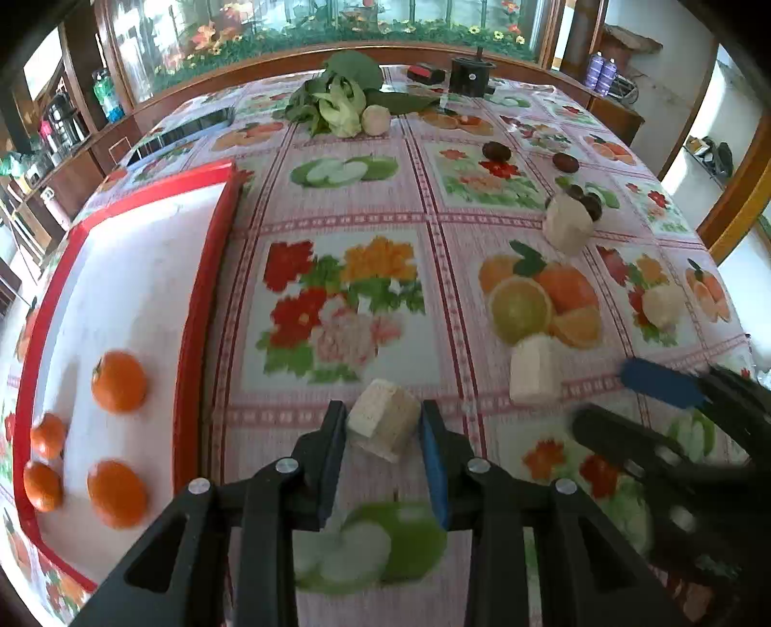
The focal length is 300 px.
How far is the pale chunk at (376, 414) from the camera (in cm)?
11.2
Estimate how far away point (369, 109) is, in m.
0.220
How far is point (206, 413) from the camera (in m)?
0.126
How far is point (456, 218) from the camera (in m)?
0.187
